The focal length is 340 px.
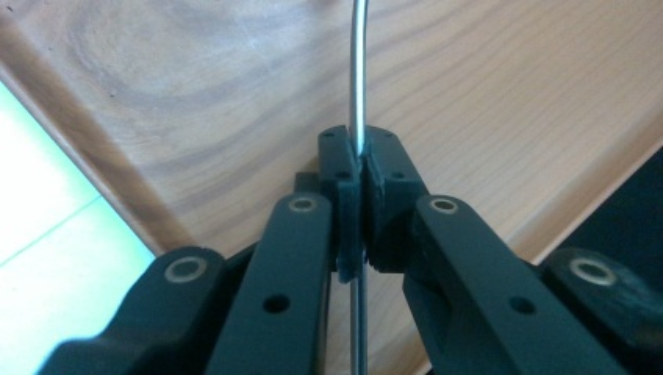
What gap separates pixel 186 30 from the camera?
101 millimetres

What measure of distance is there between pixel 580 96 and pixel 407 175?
11.3 cm

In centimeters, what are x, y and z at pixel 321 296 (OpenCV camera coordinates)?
(-0.2, 1.7, 5.3)

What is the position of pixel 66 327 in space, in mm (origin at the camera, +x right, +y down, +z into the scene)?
(-78, 41, 100)

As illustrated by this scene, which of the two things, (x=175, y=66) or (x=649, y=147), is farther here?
(x=649, y=147)

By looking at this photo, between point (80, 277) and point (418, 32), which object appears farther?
point (418, 32)

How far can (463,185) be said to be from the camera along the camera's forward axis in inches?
5.04

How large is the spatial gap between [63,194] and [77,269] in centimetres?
2.3

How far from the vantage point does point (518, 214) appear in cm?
13.5

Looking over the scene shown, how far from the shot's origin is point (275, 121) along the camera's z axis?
0.358 ft

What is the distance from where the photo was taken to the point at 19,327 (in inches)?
3.80

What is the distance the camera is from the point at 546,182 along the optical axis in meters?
0.14

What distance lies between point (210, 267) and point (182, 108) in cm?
6.1

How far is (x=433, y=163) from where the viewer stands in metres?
0.12

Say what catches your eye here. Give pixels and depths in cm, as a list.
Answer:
- thin handle (358,71): 9.5 cm

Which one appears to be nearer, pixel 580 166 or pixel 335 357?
pixel 335 357

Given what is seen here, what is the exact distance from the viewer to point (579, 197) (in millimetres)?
137

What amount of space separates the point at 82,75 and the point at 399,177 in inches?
3.63
